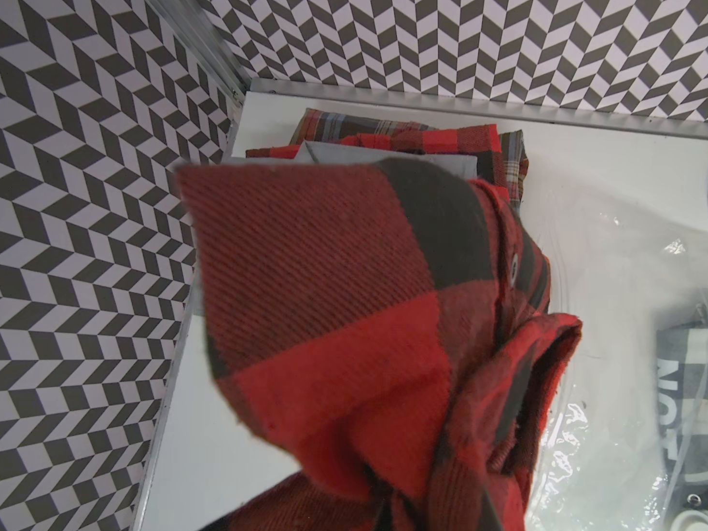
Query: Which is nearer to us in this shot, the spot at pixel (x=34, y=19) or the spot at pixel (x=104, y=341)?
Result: spot at pixel (x=34, y=19)
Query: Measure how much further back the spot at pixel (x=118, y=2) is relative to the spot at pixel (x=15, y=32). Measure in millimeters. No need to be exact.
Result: 60
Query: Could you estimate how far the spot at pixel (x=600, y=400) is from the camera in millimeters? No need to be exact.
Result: 335
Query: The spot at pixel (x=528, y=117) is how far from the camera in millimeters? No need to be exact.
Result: 427
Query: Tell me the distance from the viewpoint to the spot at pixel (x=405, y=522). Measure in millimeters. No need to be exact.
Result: 63
